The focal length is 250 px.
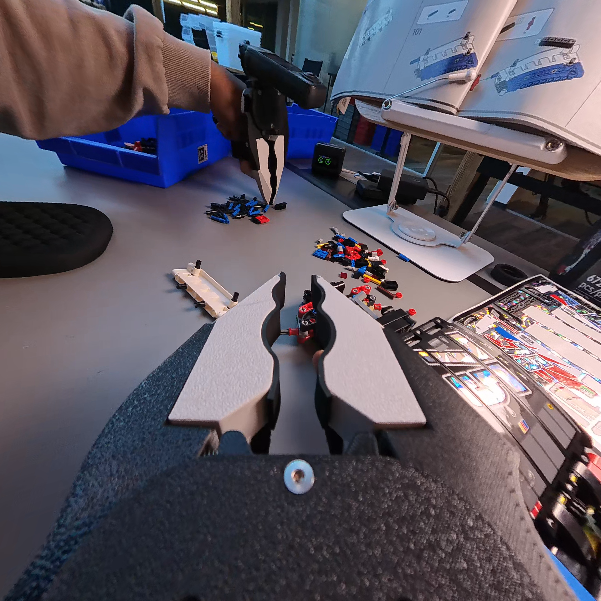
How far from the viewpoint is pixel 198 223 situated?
36.0 cm

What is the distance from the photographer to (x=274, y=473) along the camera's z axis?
0.164ft

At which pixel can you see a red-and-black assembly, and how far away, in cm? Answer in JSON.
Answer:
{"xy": [305, 320], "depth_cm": 21.2}

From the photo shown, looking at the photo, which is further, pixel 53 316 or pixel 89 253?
pixel 89 253

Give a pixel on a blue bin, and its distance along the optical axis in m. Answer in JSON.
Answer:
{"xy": [136, 156], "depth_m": 0.378}

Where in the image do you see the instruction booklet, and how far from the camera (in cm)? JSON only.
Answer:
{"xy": [455, 52], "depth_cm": 28.3}

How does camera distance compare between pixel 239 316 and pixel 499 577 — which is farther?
pixel 239 316

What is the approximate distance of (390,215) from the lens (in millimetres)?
471

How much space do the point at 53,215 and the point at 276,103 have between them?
0.315m

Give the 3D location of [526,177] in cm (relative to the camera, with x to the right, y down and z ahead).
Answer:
(114.5, -62.2, 127.6)

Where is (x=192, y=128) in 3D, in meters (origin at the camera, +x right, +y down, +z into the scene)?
(-0.183, -0.291, 0.426)

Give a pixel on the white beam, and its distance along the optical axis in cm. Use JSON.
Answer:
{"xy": [204, 288], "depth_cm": 25.2}

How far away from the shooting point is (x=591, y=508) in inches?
4.54

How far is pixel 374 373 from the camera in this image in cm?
7.6

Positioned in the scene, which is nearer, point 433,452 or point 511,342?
point 433,452

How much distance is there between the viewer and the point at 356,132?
4.761 meters

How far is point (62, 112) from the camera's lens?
0.999ft

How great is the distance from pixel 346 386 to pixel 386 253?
13.50 inches

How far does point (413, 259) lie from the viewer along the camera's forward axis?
1.211ft

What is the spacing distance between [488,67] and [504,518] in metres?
0.415

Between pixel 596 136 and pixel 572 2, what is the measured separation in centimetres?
12.6
